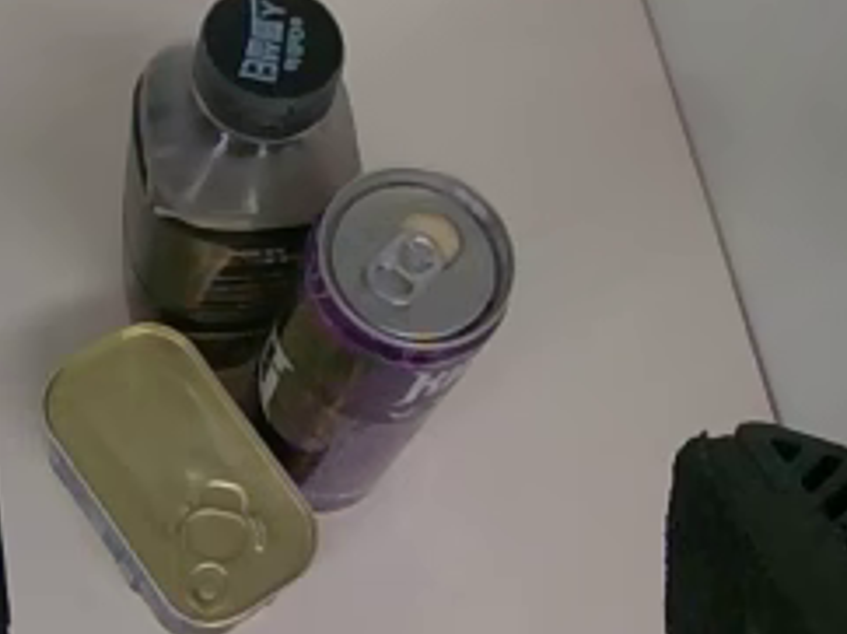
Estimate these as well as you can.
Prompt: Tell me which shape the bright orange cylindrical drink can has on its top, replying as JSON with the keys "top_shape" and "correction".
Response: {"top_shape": "round", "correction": "The cylindrical drink can is purple, not bright orange."}

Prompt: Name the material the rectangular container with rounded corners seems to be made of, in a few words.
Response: metal

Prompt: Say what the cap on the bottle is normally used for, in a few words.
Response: sealing the bottle

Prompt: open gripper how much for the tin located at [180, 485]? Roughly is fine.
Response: About 59 millimeters, judging by the image.

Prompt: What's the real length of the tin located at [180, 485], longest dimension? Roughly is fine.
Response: About 101 millimeters.

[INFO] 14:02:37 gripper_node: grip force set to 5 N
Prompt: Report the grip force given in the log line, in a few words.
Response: 5 N

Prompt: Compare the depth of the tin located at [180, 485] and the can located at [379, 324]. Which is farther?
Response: The tin is the more distant one.

